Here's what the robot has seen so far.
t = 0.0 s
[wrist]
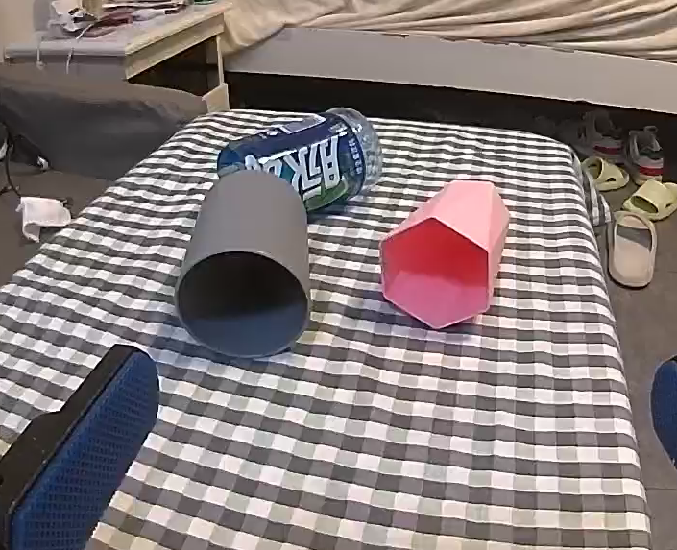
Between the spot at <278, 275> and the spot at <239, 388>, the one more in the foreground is the spot at <239, 388>.
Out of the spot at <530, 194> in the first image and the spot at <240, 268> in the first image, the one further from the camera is the spot at <530, 194> in the first image.
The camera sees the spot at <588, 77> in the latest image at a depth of 53.1 inches.
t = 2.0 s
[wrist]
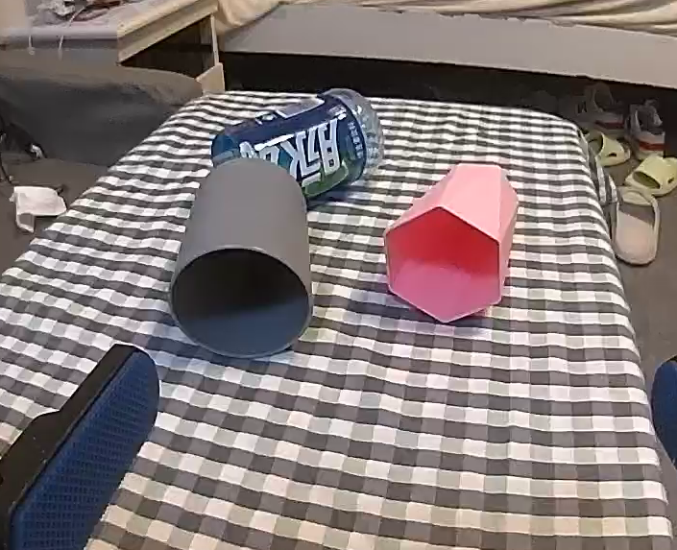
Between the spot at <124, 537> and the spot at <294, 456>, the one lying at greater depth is the spot at <294, 456>.
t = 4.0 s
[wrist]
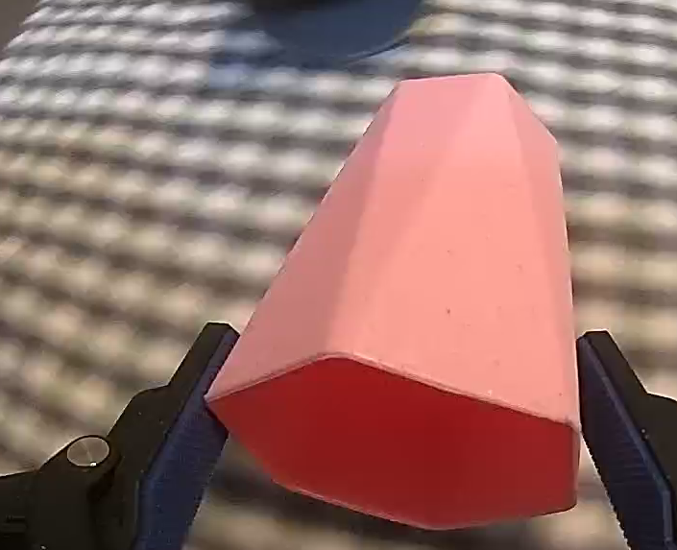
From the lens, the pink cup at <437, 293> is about 3.5 inches away.
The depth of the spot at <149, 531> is 2.8 inches.
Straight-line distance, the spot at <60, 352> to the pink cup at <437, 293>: 5.6 inches.
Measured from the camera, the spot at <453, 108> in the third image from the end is 66.5 inches away.
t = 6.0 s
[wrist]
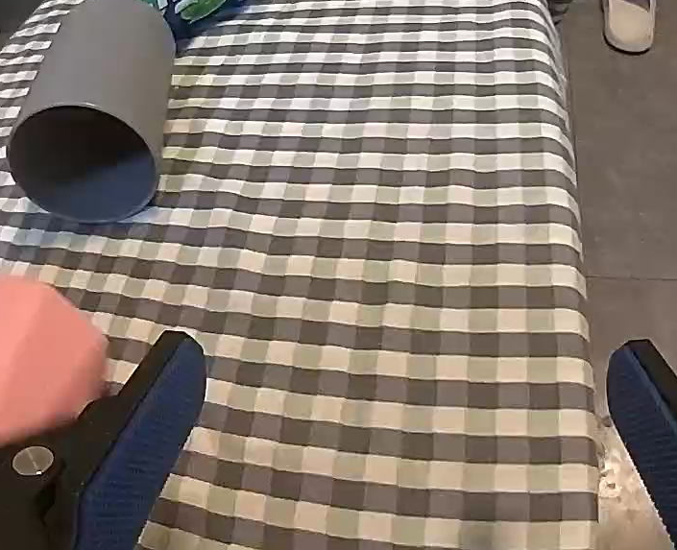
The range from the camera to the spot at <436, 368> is 7.8 inches.
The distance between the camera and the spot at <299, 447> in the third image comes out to 3.7 inches.
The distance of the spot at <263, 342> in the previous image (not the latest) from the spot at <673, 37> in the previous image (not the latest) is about 8.1 inches.
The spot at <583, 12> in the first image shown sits 50.3 inches from the camera.
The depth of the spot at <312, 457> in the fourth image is 7.4 inches.
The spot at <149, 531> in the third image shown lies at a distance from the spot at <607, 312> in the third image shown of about 5.2 inches.
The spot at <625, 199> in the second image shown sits 50.6 inches from the camera.
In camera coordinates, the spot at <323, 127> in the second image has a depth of 15.4 inches.
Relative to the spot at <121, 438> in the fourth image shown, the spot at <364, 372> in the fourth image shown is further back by 4.6 inches.
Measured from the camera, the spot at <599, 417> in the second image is 10.1 inches away.
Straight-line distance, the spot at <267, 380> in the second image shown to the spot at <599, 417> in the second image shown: 6.4 inches.
